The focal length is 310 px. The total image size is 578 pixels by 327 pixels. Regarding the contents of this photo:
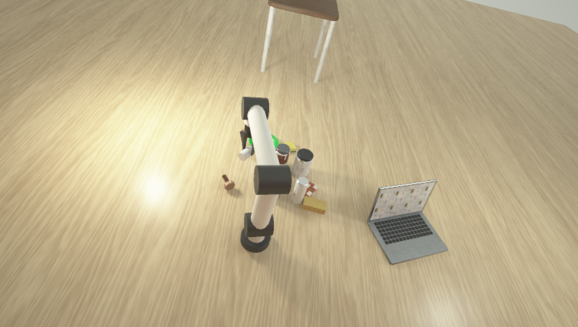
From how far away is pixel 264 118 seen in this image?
1.130m

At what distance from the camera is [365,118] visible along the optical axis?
2.001 metres

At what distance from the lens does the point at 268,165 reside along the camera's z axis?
3.047 feet

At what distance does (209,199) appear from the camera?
132.3 centimetres

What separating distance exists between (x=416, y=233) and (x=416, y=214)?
11.5 centimetres

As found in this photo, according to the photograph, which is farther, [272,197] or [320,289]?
[320,289]

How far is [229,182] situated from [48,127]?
880 millimetres

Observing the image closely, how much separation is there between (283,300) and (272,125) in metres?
0.972

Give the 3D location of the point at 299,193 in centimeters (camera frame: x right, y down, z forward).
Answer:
(4.5, 12.8, 133.9)

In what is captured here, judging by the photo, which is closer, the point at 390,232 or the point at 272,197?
the point at 272,197

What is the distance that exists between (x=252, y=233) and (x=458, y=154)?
4.806 ft

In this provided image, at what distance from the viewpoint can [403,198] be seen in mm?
1387

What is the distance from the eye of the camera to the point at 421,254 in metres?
1.327

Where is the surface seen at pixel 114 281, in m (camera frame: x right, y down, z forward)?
(-0.572, 0.388, 1.021)

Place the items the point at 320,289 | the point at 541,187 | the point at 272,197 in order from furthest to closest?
1. the point at 541,187
2. the point at 320,289
3. the point at 272,197

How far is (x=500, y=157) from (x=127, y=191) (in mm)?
2148

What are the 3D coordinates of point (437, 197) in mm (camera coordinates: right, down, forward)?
(772, 178, 1612)

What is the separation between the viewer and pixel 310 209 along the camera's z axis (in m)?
1.377

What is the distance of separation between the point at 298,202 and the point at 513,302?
964mm

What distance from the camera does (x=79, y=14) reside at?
2.199 meters

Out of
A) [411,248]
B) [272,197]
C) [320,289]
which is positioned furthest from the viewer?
[411,248]

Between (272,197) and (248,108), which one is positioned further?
(248,108)

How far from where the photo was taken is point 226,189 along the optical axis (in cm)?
136.1
